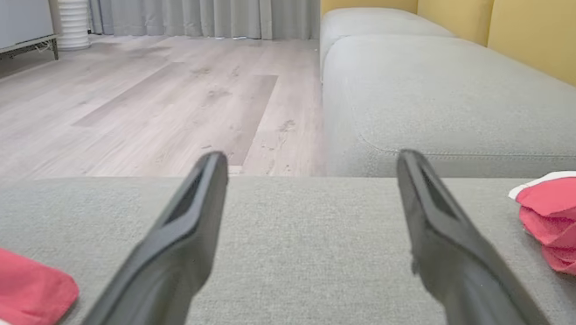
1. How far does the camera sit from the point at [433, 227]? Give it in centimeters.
7.9 centimeters
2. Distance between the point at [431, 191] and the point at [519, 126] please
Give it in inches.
26.8 inches
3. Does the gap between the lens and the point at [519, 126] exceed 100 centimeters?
no
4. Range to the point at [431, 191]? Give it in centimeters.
9.0 centimeters
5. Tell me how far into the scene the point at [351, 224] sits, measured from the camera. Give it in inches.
14.5 inches
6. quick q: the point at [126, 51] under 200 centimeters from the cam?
no
